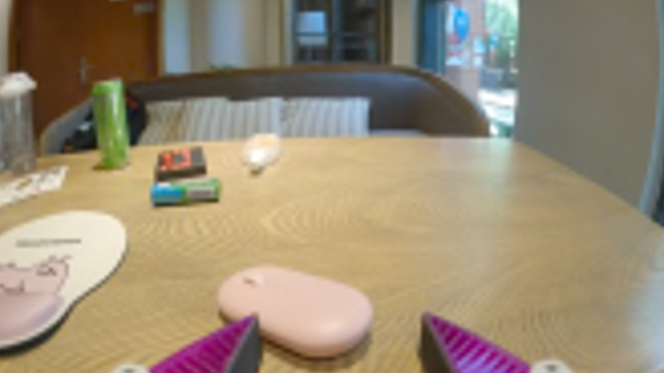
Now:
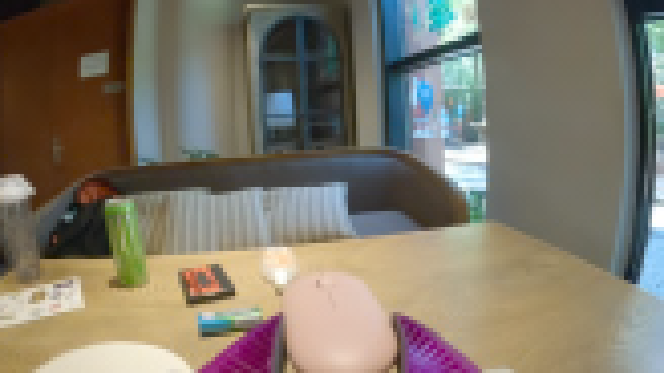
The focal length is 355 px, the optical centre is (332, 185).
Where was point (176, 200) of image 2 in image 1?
[192, 108]
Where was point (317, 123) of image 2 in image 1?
[351, 45]
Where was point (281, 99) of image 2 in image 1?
[314, 18]
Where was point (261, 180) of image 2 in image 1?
[281, 91]
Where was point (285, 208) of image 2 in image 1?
[302, 118]
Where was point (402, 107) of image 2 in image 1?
[438, 33]
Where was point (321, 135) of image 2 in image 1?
[355, 57]
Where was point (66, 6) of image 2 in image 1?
out of view
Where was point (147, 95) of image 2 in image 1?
[178, 14]
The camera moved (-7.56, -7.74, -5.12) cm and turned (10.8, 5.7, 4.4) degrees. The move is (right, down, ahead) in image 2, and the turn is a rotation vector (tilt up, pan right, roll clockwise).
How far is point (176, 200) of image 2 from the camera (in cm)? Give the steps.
In image 1: (192, 108)
Lens distortion: too large to triangulate
Depth ≈ 141.0 cm
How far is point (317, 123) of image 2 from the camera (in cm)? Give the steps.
In image 1: (351, 45)
Lens distortion: too large to triangulate
Depth ≈ 287.1 cm
